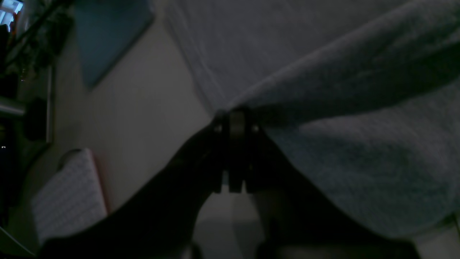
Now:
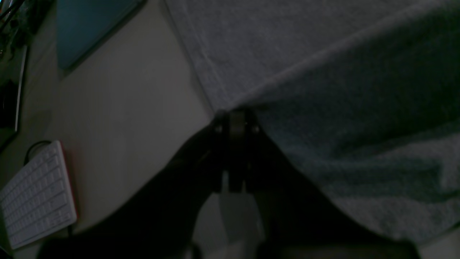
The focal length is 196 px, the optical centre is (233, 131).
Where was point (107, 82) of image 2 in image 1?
[126, 94]
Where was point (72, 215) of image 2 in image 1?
[102, 213]
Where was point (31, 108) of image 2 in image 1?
[61, 121]
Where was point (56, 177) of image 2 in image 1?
[88, 179]
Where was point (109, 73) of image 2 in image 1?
[128, 87]
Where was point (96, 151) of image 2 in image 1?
[120, 156]
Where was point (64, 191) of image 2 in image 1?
[95, 192]
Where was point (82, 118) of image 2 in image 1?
[106, 127]
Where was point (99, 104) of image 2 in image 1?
[120, 114]
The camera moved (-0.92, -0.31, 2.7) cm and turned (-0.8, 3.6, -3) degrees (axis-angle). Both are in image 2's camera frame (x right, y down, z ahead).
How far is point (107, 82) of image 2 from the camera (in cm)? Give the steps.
In image 1: (126, 94)
Lens distortion: small
Without the rotation = (126, 94) rotated by (0.8, -3.6, 3) degrees = (111, 84)
Disparity in x = 111 - 107 = 4 px, too small to triangulate
Estimated depth ≈ 30.2 cm
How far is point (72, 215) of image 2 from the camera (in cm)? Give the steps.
In image 1: (102, 213)
Lens distortion: small
Without the rotation = (102, 213) rotated by (0.8, -3.6, 3) degrees = (80, 206)
Disparity in y = 206 - 215 = -9 px, too small to triangulate
Estimated depth ≈ 25.7 cm
